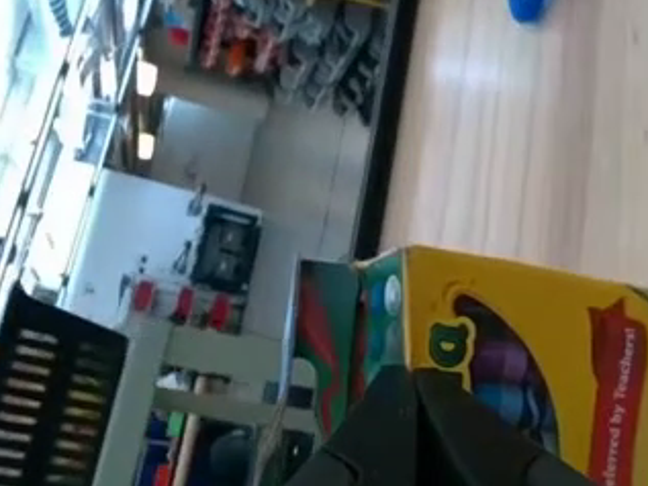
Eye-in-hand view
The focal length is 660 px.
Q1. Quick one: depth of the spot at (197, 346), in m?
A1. 0.245 m

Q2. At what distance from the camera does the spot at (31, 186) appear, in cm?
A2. 412.4 cm

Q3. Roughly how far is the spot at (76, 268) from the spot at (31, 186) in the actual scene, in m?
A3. 0.566 m

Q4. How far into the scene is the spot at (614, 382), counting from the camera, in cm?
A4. 12.0 cm

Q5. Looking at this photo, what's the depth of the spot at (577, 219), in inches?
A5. 10.0 in

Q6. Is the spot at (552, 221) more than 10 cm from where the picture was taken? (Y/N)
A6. Y

